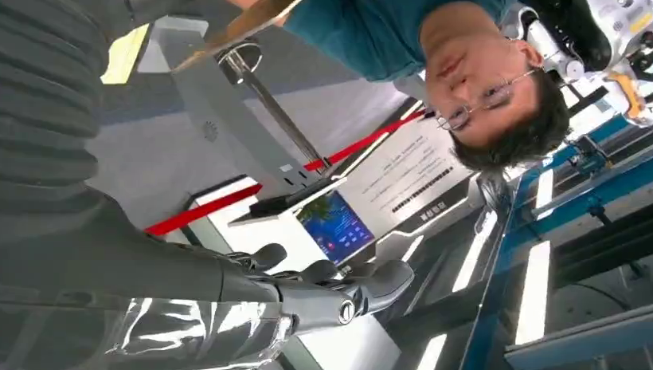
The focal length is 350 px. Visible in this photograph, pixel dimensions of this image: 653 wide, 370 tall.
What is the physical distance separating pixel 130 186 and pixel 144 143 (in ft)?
1.382

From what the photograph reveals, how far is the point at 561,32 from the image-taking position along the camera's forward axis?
1.399m

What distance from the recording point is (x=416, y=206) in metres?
5.653

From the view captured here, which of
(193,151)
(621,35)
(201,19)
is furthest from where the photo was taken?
(193,151)

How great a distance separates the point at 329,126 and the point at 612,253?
2948mm

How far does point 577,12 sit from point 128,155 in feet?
7.718

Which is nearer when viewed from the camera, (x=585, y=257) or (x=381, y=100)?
(x=585, y=257)

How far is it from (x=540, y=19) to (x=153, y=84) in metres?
1.805

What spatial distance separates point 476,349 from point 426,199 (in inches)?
138.58

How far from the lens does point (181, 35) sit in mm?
1553

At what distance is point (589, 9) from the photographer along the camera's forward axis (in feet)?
4.186

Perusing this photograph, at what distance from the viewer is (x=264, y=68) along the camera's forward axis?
2.356 metres

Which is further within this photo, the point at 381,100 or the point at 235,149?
the point at 381,100

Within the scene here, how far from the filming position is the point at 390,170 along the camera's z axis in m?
5.775

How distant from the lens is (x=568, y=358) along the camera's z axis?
1887mm

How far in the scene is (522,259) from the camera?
9.921 ft

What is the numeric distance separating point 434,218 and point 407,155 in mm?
1099

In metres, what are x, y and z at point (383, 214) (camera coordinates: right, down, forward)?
(0.962, 0.491, 5.830)

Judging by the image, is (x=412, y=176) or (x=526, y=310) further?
(x=412, y=176)

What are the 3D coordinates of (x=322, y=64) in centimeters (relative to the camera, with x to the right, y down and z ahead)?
(-3.0, -101.3, 291.0)

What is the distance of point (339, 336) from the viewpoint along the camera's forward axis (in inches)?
123.27

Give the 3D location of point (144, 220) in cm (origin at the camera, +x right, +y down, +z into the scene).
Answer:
(-149.5, 29.1, 282.0)

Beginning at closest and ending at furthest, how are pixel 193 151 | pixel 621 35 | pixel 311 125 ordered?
pixel 621 35
pixel 193 151
pixel 311 125
